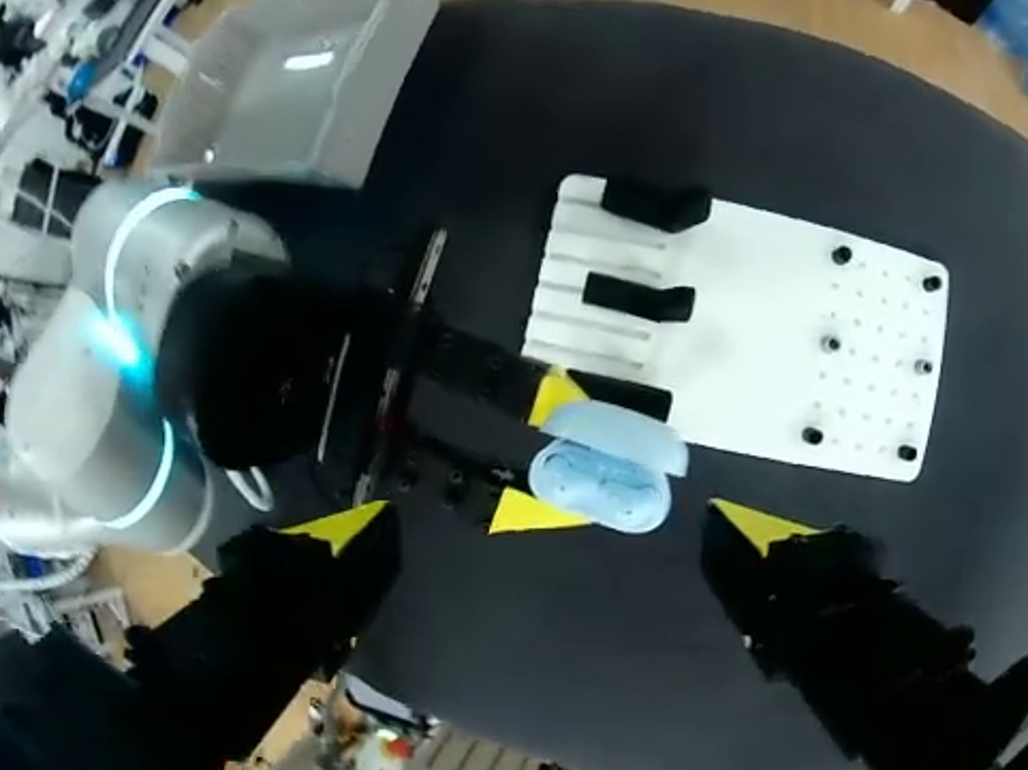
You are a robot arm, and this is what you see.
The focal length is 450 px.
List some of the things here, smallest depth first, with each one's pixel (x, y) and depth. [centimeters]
- black plastic block: [676, 304], 25.0 cm
- black plastic block: [684, 208], 25.1 cm
- white pegboard tray: [804, 343], 26.4 cm

